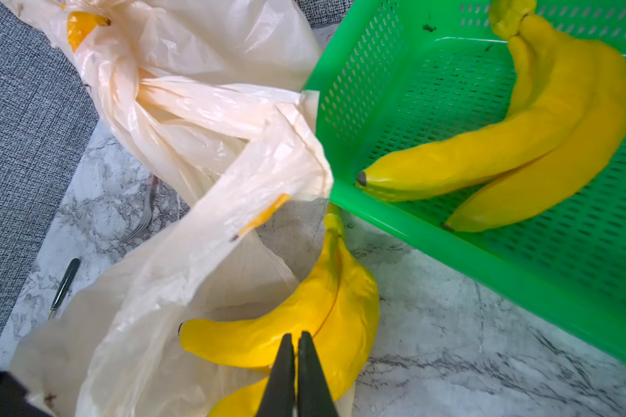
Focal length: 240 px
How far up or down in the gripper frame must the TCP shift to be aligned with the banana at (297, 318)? down by 2.4 inches
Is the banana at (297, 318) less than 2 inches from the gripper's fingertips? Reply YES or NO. NO
